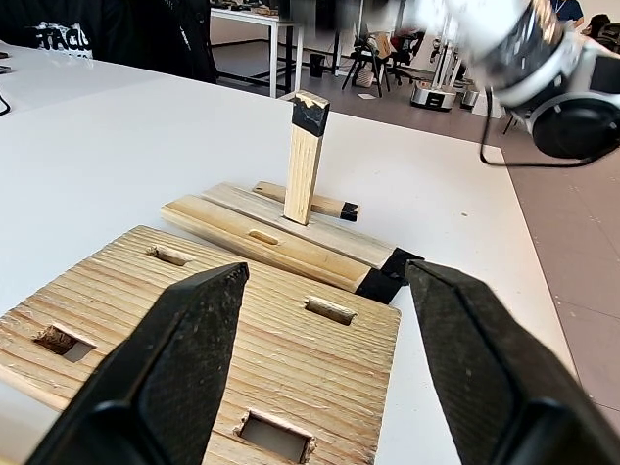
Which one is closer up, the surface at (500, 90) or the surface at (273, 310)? The surface at (273, 310).
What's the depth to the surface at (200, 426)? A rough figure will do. Roughly 68 mm.
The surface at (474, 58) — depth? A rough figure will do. Roughly 251 mm.
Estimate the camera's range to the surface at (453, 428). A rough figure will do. Roughly 66 mm.
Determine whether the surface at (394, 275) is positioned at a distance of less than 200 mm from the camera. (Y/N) N.
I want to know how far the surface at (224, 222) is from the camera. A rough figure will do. Roughly 277 mm.
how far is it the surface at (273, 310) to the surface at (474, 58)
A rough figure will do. Roughly 259 mm.
